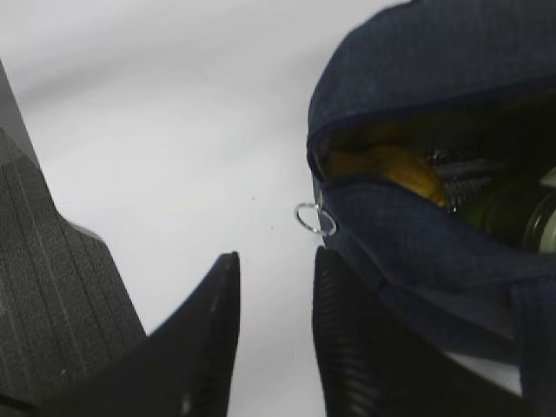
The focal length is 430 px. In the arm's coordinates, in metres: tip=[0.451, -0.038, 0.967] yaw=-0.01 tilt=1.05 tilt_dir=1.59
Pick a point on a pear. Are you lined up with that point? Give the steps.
Pear: at (396, 164)
Where the gripper would land if lowered vertically: (287, 403)
Error right in the picture ≈ 0.082 m
Error up in the picture ≈ 0.138 m
Picture right, in the arm's axes = (cos(yaw), sin(yaw)) = (cos(-0.01), sin(-0.01)) = (1.000, -0.010)
Picture up, in the arm's axes = (-sin(yaw), cos(yaw)) = (0.010, 1.000)
Move = error right · picture right + error up · picture up = 0.082 · (1.000, -0.010) + 0.138 · (0.010, 1.000) = (0.083, 0.137) m
Target = tip + move = (0.451, -0.038) + (0.083, 0.137) = (0.534, 0.099) m
Length of the move = √(0.083² + 0.137²) = 0.160 m
Lined up (within 0.02 m)? 0.160 ≥ 0.02, so no
